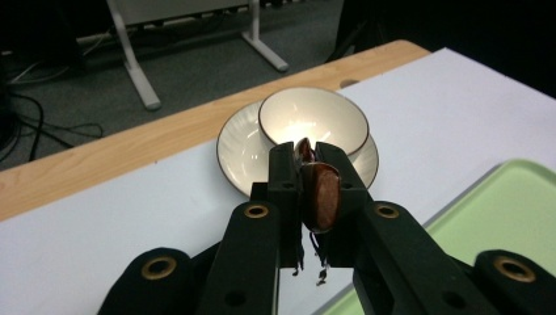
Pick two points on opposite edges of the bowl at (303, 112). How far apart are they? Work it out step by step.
Real size ≈ 11.2 cm
Edges: (260, 110), (368, 126)
Apparent size = √((368 − 260)² + (126 − 110)²) = 109 px
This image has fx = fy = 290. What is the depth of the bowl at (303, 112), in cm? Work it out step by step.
Depth = focal length × real size / apparent size = 290 × 11.2 / 109 = 29.8 cm
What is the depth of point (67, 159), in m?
0.352
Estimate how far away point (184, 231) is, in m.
0.277
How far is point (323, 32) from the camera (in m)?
2.044
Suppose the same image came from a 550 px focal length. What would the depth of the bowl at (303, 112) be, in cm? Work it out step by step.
Depth = focal length × real size / apparent size = 550 × 11.2 / 109 = 56.5 cm
